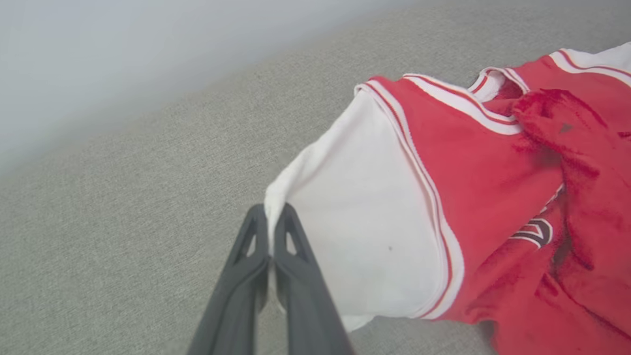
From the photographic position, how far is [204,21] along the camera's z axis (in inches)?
17.89

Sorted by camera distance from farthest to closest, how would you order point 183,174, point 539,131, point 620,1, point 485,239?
point 620,1 → point 183,174 → point 539,131 → point 485,239

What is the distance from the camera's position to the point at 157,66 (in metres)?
0.47

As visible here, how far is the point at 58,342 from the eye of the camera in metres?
0.22

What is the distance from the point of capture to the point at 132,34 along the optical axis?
16.26 inches

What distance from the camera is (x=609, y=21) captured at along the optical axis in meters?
0.40

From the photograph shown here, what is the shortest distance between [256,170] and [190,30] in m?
0.29

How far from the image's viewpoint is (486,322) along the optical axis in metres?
0.23

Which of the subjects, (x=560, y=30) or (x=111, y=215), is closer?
(x=111, y=215)

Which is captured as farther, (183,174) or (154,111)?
(154,111)

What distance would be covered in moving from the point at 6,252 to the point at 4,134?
24.9 centimetres

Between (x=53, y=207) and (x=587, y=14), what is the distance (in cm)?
64.4

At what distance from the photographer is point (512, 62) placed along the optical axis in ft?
1.18

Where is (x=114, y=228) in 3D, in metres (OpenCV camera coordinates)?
(-0.179, 0.045, 0.269)

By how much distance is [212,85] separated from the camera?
15.16 inches

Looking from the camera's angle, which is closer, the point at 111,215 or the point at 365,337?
the point at 365,337

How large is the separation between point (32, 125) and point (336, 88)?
435 mm

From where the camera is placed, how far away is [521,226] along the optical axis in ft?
0.72

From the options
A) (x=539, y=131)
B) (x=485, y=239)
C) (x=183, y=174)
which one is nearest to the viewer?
(x=485, y=239)

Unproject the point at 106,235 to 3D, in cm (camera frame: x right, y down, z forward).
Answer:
(-18.4, 5.1, 26.5)

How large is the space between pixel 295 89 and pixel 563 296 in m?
0.29

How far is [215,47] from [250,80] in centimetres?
16.6

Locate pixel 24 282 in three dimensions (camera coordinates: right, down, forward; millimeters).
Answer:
(-249, 90, 245)
